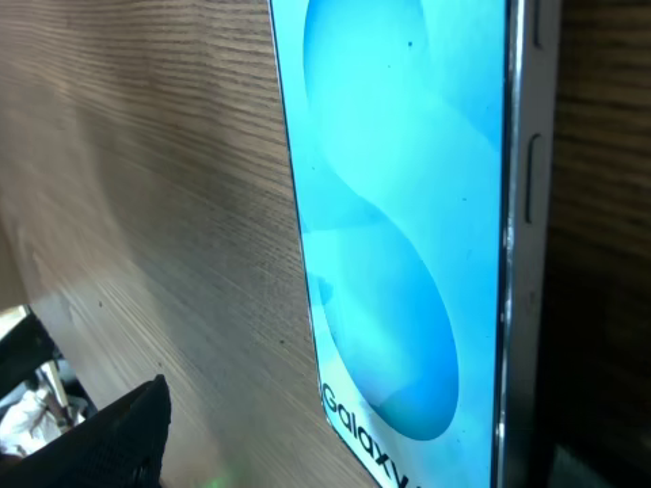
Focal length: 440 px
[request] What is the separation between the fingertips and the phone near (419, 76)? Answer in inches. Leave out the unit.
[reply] 2.7
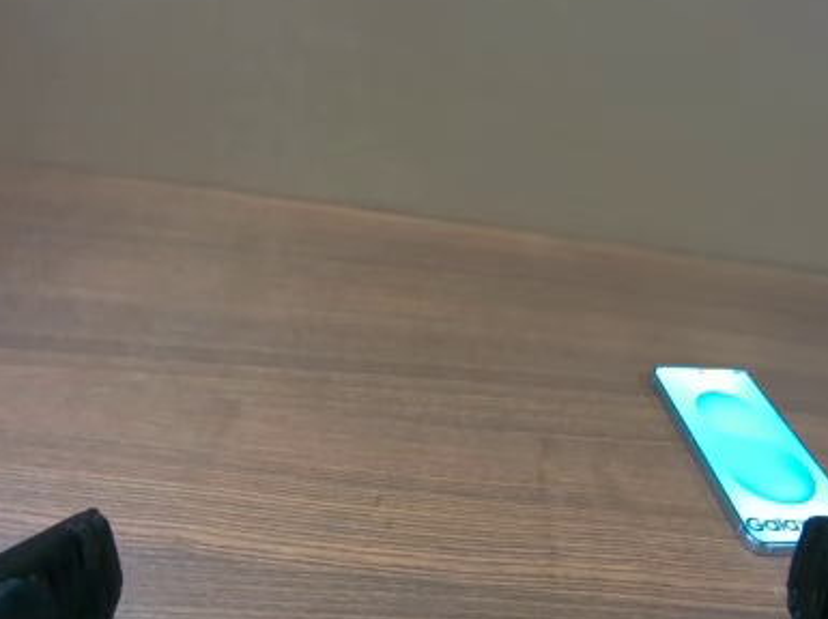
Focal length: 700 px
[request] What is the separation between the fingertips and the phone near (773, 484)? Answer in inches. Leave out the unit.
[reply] 12.9
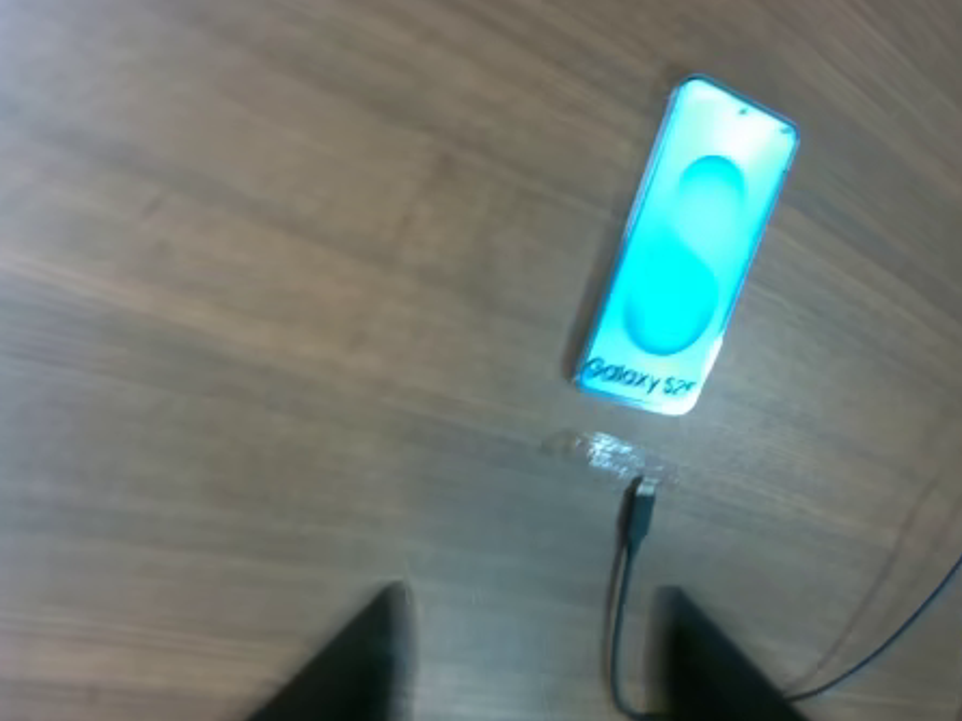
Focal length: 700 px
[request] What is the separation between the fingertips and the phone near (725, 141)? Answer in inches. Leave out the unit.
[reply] 10.5
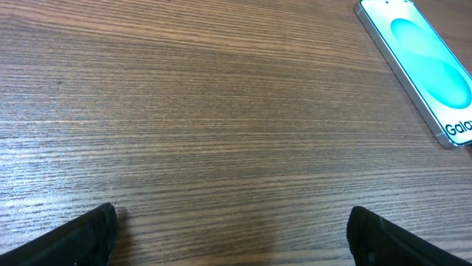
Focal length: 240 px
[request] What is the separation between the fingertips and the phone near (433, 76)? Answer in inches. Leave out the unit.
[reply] 8.0
